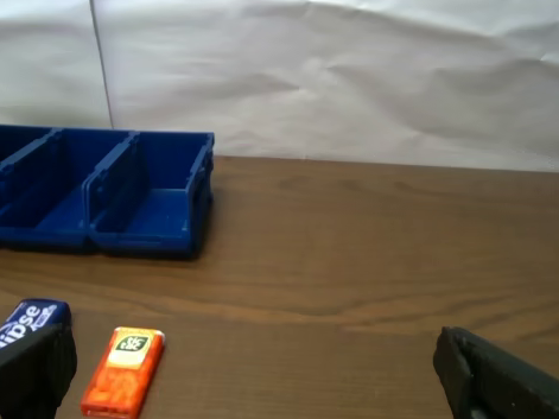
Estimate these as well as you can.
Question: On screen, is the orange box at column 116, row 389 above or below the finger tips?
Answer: below

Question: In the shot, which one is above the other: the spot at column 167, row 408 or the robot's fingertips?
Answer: the robot's fingertips

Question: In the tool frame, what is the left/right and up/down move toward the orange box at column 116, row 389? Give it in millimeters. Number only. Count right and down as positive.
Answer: (-94, 148)

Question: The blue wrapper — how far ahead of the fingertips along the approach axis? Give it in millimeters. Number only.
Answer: 144

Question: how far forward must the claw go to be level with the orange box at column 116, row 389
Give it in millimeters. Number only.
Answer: 90

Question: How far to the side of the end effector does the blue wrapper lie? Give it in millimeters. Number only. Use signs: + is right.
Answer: -170

